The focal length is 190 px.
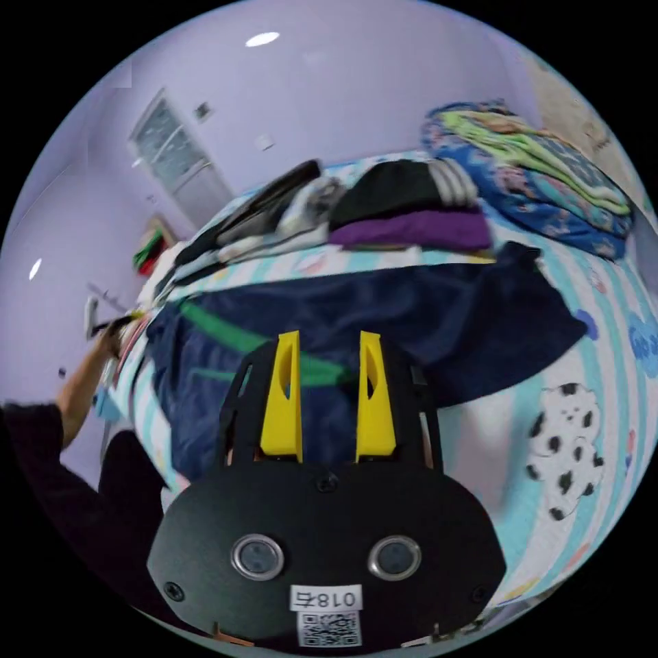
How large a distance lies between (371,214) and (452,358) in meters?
0.29

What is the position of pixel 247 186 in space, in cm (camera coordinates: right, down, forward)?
(-61.7, -114.9, 115.7)

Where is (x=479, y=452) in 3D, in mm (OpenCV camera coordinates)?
(161, 124, 146)

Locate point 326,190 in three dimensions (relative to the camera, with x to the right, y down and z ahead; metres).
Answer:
(-0.004, -0.379, 0.427)

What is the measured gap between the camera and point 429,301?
248mm

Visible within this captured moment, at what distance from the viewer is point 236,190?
1202 mm

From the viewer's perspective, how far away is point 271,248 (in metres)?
0.46

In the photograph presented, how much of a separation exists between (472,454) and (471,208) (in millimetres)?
380

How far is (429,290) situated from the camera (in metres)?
0.26

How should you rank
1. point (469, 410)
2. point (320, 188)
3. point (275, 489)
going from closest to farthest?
point (275, 489)
point (469, 410)
point (320, 188)

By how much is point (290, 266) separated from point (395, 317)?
27.2 cm

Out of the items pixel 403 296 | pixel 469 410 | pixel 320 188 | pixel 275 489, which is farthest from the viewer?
pixel 320 188

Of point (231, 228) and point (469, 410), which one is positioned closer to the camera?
point (469, 410)

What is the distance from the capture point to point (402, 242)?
31.1 centimetres

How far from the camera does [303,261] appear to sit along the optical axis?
1.337 feet

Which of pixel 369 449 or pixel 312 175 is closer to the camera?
pixel 369 449

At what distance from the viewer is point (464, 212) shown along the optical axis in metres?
0.25

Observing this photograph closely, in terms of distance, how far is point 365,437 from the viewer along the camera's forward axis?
6.3cm

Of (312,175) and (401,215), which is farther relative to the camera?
(312,175)

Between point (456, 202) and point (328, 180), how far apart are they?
363 millimetres

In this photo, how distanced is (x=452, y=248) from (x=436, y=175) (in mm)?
146

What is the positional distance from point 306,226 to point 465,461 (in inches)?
19.41

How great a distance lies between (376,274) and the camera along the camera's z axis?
31.0 centimetres
